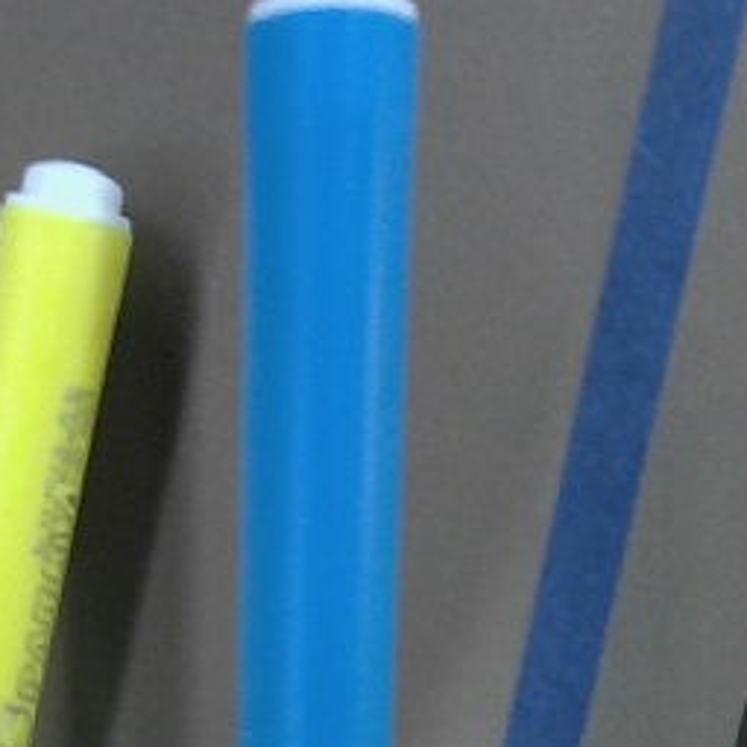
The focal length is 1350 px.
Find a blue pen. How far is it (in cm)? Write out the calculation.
Position in the image: (335, 19)
Endpoints: (245, 574), (397, 577)
Apparent size = √((397 − 245)² + (577 − 574)²) = 152 px
True size ≈ 1.3 cm
Distance = focal length × true size / apparent size = 1350 × 1.3 / 152 = 11.5 cm
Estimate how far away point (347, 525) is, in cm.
11.7
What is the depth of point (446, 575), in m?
0.174
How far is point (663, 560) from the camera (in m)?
0.173
